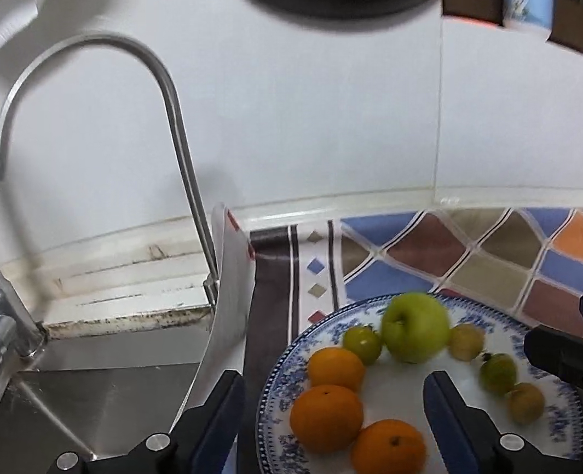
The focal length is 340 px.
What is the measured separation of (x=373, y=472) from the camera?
0.131 meters

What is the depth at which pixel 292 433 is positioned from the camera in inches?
6.89

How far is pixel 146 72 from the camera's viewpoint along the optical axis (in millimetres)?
269

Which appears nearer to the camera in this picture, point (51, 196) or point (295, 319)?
point (295, 319)

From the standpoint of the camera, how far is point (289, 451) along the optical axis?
0.165 meters

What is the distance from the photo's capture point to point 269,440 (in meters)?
0.171

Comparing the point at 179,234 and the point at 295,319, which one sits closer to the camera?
the point at 295,319

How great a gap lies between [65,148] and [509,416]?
0.460 metres

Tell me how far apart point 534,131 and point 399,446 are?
14.21 inches

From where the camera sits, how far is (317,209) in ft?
1.128

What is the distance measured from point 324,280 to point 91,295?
28.0cm

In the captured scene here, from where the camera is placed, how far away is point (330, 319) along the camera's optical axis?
0.254 metres

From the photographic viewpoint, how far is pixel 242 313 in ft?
0.908

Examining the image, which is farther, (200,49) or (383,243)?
(383,243)

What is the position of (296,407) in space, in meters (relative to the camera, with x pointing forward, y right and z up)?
(0.168, 0.001, -0.093)

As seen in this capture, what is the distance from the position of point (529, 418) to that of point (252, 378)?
0.193 m

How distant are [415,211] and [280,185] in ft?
0.456

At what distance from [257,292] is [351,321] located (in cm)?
9.7

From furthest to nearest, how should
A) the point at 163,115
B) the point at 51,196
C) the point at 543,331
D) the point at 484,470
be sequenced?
the point at 51,196, the point at 163,115, the point at 543,331, the point at 484,470

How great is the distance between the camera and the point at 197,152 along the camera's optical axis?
31.3 cm

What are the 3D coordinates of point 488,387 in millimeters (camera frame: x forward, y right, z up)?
(173, 126, -94)

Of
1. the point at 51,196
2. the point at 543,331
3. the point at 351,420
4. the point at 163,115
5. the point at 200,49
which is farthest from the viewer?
the point at 51,196

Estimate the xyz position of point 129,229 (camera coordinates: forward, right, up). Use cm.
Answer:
(34.8, -18.2, 1.4)
